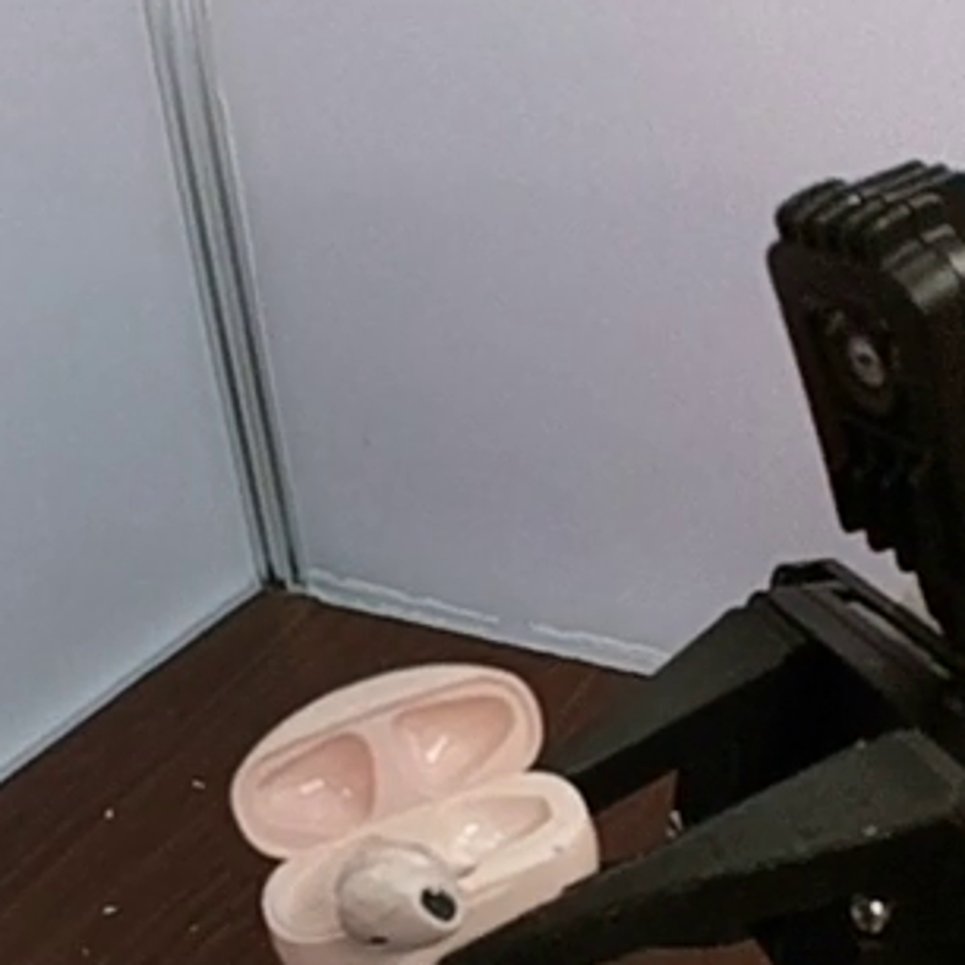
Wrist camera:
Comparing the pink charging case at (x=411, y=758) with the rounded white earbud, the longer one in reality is the pink charging case.
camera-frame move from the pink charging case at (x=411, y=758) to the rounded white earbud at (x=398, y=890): 0.3 centimeters to the left, 1.6 centimeters down and 1.9 centimeters back
